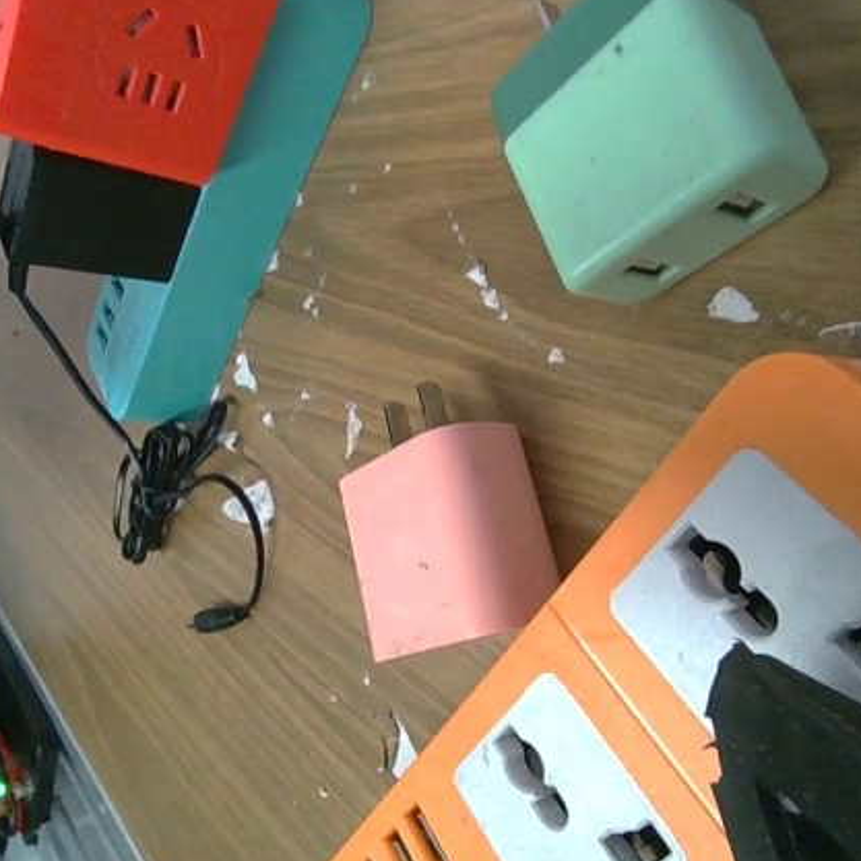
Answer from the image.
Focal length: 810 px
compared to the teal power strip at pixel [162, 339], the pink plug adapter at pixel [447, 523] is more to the right in this shot.
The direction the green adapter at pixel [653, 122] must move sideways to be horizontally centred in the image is left.
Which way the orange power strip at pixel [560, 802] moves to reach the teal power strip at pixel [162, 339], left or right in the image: left.
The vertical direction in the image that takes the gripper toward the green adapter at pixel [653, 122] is up.
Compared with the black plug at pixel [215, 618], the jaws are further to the right in the image.
